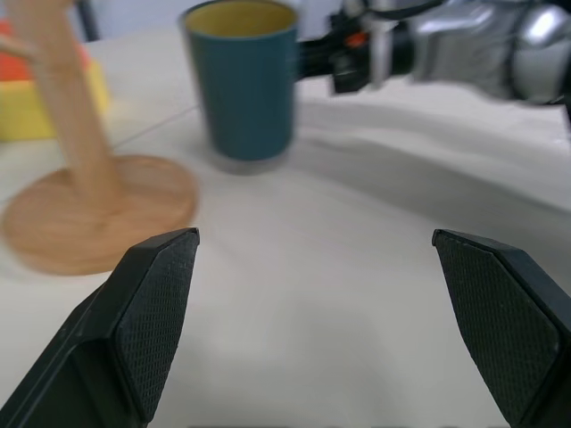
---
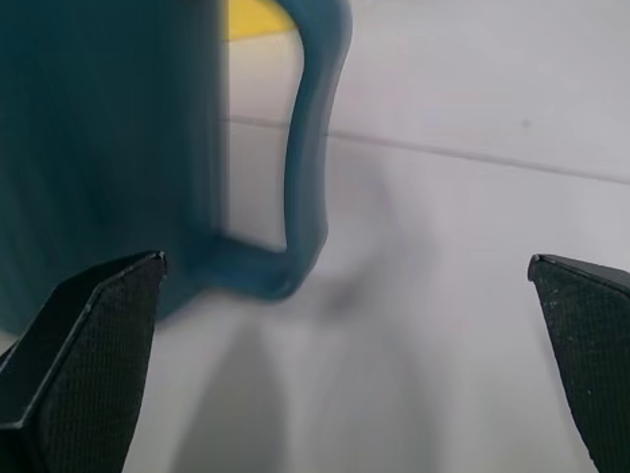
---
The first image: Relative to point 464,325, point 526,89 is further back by 167 mm.
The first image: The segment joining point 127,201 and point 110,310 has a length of 214 mm.
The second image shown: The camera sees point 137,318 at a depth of 83 mm.
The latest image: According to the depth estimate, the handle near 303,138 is 112 mm from the camera.
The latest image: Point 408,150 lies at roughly 207 mm from the camera.
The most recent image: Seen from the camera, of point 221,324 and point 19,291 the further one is point 221,324.
